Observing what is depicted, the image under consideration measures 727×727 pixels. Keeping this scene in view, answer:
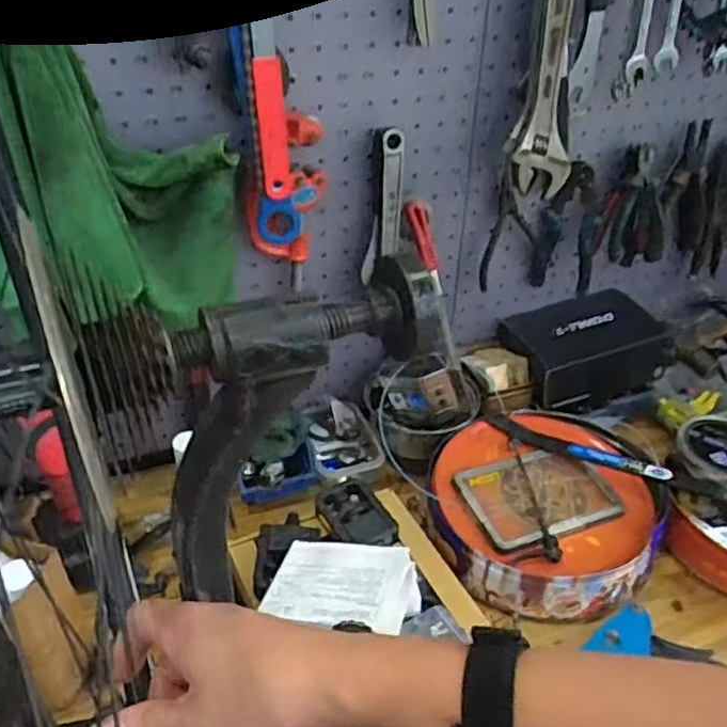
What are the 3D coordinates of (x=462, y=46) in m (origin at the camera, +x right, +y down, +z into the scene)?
(0.112, -0.355, 0.843)

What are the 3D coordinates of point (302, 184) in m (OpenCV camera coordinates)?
(-0.068, -0.199, 0.829)

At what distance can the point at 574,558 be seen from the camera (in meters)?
0.814

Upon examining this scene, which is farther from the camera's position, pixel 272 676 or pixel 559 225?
pixel 559 225

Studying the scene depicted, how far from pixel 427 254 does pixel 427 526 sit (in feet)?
1.154

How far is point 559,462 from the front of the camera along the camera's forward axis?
926 mm

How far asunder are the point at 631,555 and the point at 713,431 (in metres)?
0.217

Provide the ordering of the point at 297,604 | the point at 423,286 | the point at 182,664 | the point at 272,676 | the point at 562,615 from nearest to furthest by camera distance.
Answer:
1. the point at 272,676
2. the point at 182,664
3. the point at 423,286
4. the point at 297,604
5. the point at 562,615

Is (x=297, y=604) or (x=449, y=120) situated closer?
(x=297, y=604)

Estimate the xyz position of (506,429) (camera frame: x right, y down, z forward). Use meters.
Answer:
(0.193, 0.091, 0.956)

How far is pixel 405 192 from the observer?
3.022 ft

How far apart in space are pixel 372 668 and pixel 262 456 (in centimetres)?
68.4

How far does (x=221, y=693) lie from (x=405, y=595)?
1.462 feet

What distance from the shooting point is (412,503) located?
965 mm

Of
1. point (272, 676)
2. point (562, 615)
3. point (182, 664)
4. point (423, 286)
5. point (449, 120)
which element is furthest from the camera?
point (449, 120)

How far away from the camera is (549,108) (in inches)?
33.11

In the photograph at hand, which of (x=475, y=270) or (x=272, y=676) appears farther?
(x=475, y=270)

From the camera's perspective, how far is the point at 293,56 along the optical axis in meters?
0.791

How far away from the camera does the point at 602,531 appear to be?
0.845m

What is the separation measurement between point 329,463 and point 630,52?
63.8cm

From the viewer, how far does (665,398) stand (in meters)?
1.088

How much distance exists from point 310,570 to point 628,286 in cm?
70.3

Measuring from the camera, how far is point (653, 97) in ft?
3.251
